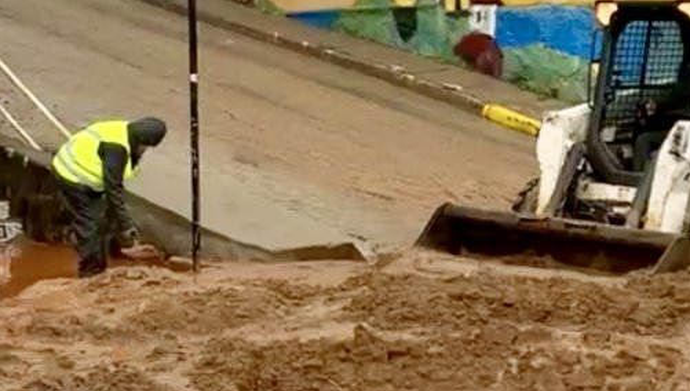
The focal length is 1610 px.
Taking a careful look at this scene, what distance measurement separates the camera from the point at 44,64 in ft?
58.8

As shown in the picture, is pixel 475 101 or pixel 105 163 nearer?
pixel 105 163

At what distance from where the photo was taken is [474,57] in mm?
21243

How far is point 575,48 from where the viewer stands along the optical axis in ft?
65.4

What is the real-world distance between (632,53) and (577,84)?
27.0 feet

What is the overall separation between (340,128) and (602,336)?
8484 millimetres

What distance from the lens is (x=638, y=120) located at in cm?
1182

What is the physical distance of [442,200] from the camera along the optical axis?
571 inches

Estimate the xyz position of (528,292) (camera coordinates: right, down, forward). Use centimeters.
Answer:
(111, 59, 980)

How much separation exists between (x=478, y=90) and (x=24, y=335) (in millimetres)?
11568

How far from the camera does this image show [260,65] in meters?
20.2

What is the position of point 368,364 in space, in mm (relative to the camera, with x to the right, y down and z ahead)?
(124, 893, 8515)

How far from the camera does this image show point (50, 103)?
16235mm

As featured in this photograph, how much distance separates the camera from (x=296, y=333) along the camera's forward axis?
30.0 feet

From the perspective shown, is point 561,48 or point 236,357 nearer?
point 236,357

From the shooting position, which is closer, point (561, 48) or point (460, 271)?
point (460, 271)

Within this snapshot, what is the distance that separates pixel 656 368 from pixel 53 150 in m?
7.70

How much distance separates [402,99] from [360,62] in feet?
5.35

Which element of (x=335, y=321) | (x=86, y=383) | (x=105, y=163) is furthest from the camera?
(x=105, y=163)

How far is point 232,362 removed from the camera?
8354 millimetres

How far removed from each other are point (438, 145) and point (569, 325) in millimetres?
7810

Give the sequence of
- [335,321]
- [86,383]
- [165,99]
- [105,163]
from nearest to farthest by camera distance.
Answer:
[86,383] < [335,321] < [105,163] < [165,99]

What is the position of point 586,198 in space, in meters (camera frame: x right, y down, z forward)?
(1.74, 0.02, 11.65)
